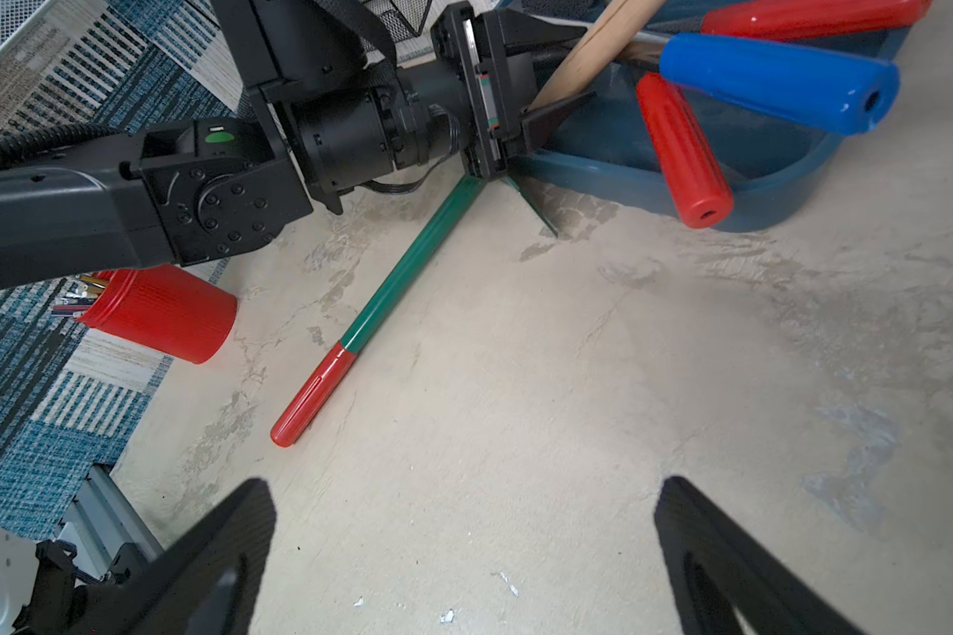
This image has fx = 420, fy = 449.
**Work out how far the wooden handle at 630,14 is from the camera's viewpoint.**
24.4 centimeters

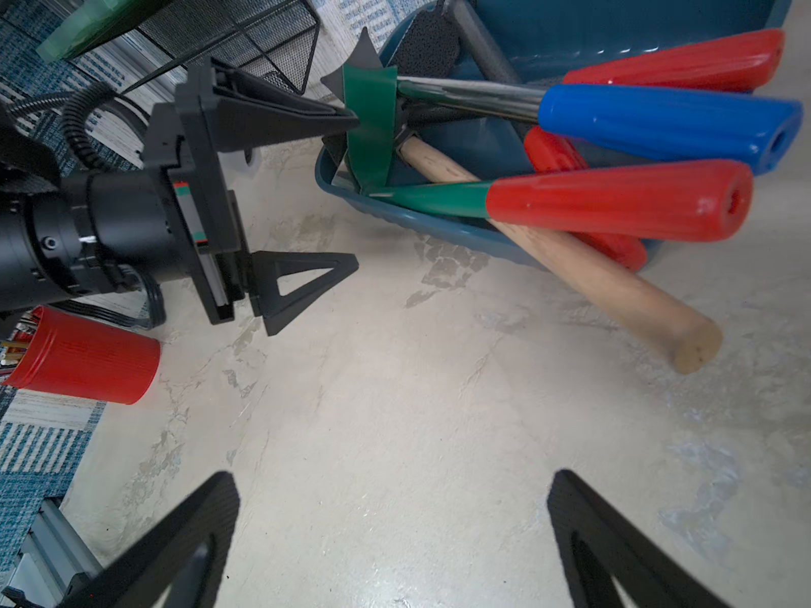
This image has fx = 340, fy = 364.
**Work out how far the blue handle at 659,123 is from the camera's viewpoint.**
15.0 centimeters

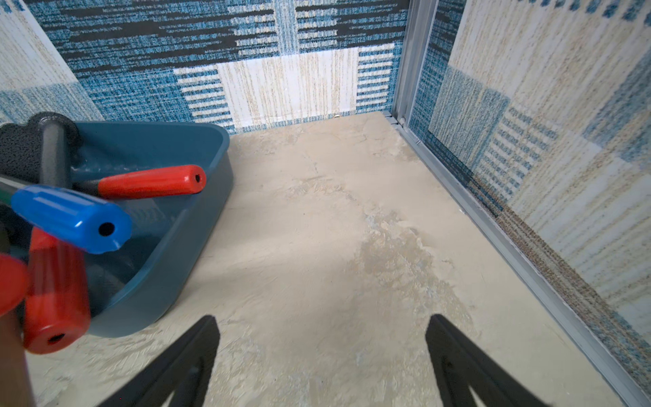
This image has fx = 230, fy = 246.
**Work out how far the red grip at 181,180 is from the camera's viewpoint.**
20.8 centimeters

